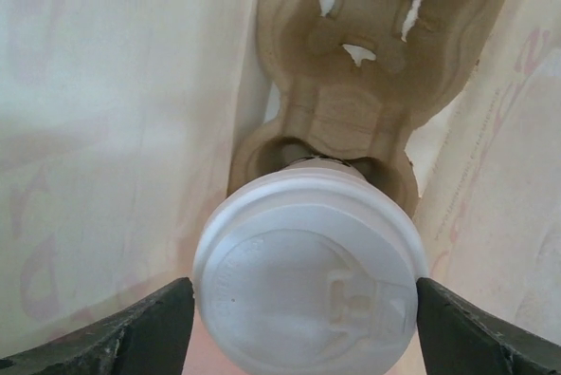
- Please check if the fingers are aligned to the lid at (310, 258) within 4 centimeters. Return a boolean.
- True
